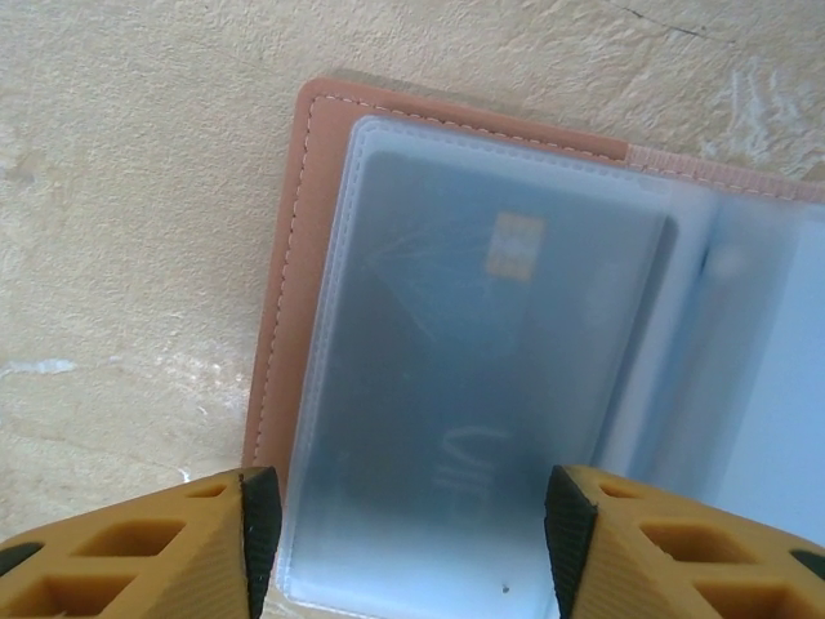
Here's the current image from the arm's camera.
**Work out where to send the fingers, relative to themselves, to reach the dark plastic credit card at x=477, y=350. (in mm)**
right 12 millimetres, up 21 millimetres, forward 16 millimetres

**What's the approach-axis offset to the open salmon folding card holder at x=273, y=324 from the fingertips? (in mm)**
22 millimetres

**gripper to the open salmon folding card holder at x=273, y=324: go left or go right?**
left

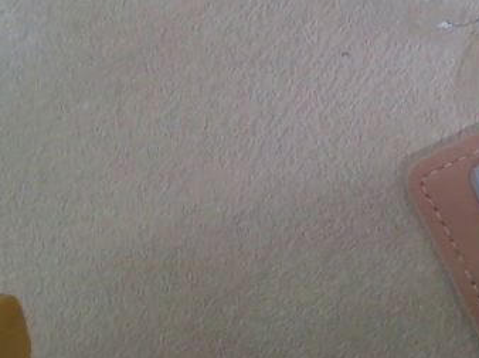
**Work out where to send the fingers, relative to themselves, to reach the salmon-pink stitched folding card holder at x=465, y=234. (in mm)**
right 33 millimetres, up 4 millimetres, forward 16 millimetres

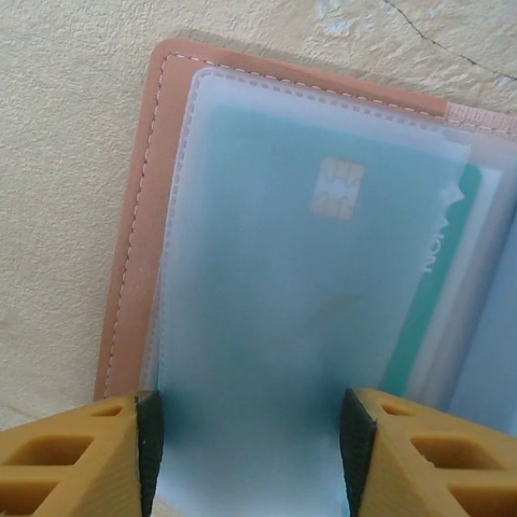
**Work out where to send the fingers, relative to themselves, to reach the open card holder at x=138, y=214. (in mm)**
left 26 millimetres, up 37 millimetres, forward 21 millimetres

